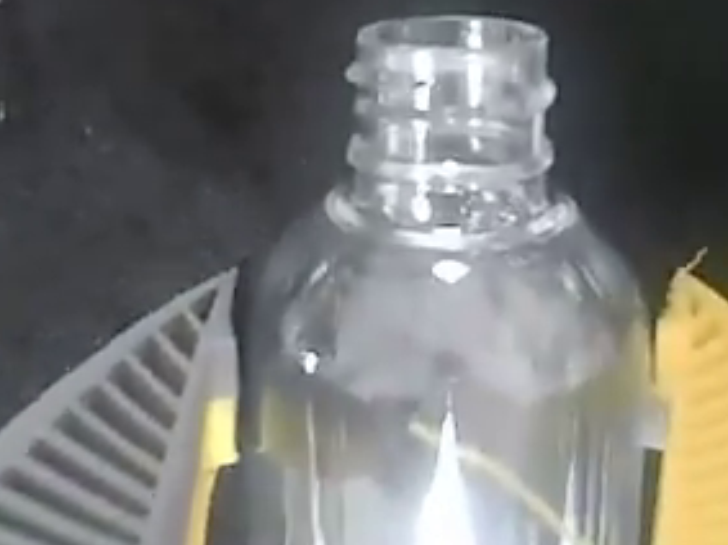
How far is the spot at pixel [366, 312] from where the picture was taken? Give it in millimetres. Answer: 115 millimetres.
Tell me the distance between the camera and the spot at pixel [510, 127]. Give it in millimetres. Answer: 114 millimetres.
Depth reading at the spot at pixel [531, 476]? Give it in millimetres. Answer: 113 millimetres.
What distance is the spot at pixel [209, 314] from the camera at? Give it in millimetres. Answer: 125 millimetres.
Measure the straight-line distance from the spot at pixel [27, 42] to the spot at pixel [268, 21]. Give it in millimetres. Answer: 28 millimetres.
